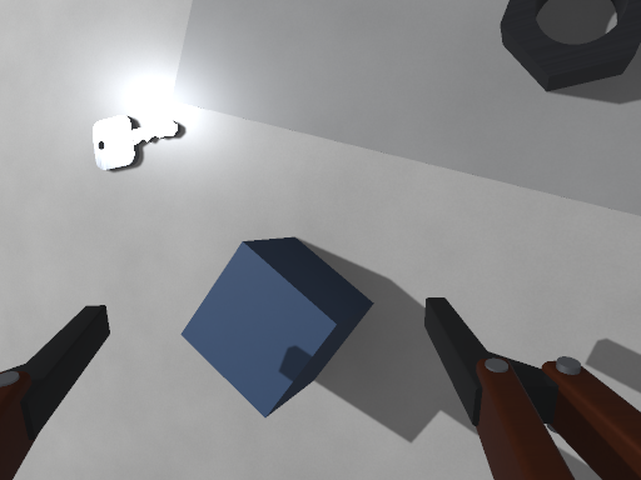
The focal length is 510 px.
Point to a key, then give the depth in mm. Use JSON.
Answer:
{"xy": [125, 140], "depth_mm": 234}

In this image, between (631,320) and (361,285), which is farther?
(361,285)

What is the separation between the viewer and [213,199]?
222 millimetres

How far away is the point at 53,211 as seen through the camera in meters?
0.257

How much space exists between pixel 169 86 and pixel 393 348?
149 millimetres

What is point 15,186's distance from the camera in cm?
26.6

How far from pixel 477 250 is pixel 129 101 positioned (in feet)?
0.552

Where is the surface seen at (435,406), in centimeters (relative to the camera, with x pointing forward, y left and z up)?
(19.0, -4.2, -6.2)

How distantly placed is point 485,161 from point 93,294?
0.624 ft

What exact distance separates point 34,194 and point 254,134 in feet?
0.427

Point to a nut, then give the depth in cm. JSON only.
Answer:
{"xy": [567, 59], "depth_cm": 15.0}

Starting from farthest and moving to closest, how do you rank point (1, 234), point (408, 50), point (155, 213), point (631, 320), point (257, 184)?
point (1, 234), point (155, 213), point (257, 184), point (408, 50), point (631, 320)

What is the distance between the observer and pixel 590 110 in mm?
166

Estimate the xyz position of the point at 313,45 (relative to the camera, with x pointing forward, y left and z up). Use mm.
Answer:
(201, 3, 77)

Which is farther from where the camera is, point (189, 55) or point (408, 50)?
point (189, 55)

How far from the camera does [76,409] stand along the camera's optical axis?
0.842ft

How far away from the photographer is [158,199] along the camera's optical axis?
0.233 meters

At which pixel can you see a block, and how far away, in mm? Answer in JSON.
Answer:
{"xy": [274, 320], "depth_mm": 166}

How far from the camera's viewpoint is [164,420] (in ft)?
0.776

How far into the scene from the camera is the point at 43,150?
0.846ft
